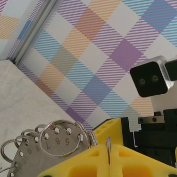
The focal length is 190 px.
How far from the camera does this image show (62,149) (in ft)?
0.344

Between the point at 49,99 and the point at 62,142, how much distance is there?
0.613m

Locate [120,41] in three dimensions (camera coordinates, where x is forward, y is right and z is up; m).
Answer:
(0.656, 0.113, 0.167)

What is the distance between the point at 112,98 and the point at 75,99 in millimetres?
155

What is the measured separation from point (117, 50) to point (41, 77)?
0.344 metres

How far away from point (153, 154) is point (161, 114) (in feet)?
0.163

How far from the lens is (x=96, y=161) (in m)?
0.074

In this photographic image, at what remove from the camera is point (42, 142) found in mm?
111

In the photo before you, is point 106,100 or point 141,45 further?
point 106,100

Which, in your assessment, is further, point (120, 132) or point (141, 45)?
point (141, 45)

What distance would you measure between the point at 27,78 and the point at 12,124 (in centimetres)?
24.6

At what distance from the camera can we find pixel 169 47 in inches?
23.70

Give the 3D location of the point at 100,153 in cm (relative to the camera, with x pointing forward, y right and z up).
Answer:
(8.1, 0.5, -2.8)

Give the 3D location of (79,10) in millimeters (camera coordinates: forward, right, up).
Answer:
(683, -33, 288)

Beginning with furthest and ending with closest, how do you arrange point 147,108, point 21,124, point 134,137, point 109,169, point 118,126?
point 147,108 → point 21,124 → point 134,137 → point 118,126 → point 109,169

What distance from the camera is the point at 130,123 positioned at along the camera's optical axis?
709mm

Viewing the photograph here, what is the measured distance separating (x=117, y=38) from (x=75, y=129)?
60.0 cm

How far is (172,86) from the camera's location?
8.12 inches

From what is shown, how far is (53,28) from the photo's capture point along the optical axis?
0.734 meters

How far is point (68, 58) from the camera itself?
2.426 ft

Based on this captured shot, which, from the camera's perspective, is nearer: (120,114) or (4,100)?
(4,100)

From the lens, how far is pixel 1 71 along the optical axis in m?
0.663

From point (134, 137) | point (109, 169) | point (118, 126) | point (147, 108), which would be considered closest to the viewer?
point (109, 169)
